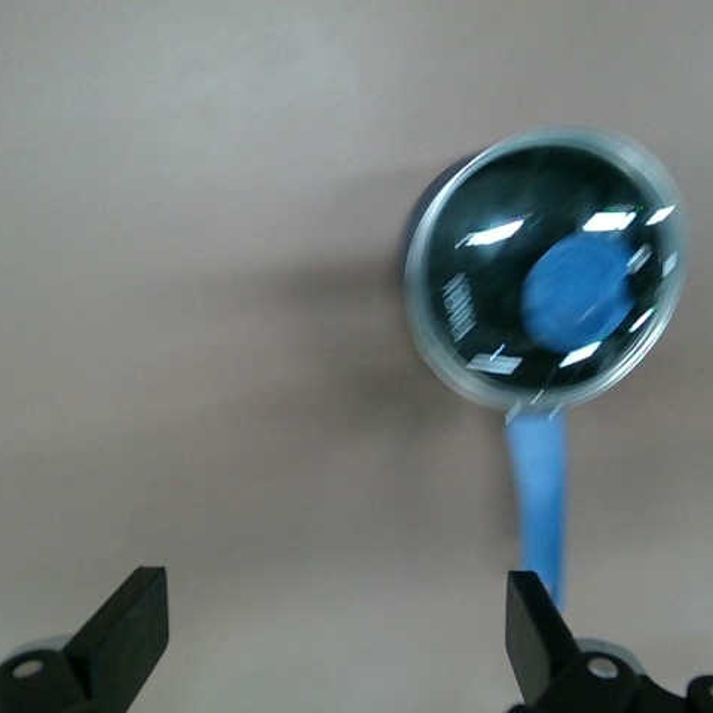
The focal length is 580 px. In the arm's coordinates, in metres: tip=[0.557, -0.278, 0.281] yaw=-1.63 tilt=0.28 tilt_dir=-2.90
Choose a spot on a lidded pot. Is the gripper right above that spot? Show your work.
Lidded pot: at (538, 498)
Where the gripper would land: (328, 313)
Gap right in the picture ~ 0.142 m
Gap up in the picture ~ -0.120 m
Picture right, in the arm's axes = (cos(yaw), sin(yaw)) = (cos(-1.63), sin(-1.63)) = (-0.059, -0.998)
Picture up, in the arm's axes = (-sin(yaw), cos(yaw)) = (0.998, -0.059)
Move = gap right * picture right + gap up * picture up = 0.142 * (-0.059, -0.998) + (-0.120) * (0.998, -0.059) = (-0.128, -0.135) m
Target = tip + move = (0.557, -0.278) + (-0.128, -0.135) = (0.429, -0.413) m
Length of the move = sqrt((-0.128)**2 + (-0.135)**2) = 0.186 m
Lined up (within 0.02 m)? 0.186 >= 0.02, so no
